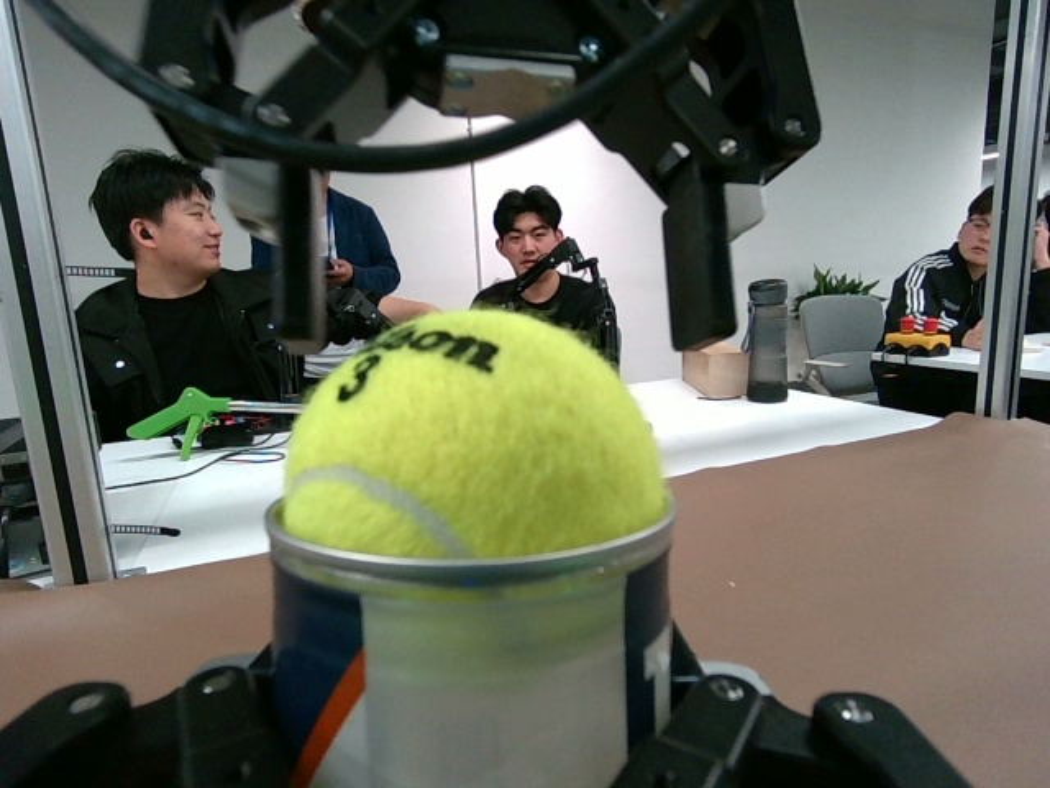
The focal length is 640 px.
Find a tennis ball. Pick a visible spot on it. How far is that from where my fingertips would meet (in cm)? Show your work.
Where the fingertips would meet: pixel (489, 641), depth ≈ 16.4 cm
Tennis ball: pixel (473, 430), depth ≈ 8.8 cm
Ahead = object depth - fingertip depth = 8.8 - 16.4 = -7.6 cm
Right of the fingertips ≈ 0.3 cm
Down from the fingertips ≈ -5.8 cm
Total distance = sqrt(ahead^2 + right^2 + down^2) = sqrt((-7.6)^2 + 0.3^2 + (-5.8)^2) = 9.6 cm
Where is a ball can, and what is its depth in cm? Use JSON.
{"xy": [478, 659], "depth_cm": 8.5}
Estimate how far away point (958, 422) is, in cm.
98.9
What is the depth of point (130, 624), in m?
0.476
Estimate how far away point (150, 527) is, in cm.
57.8
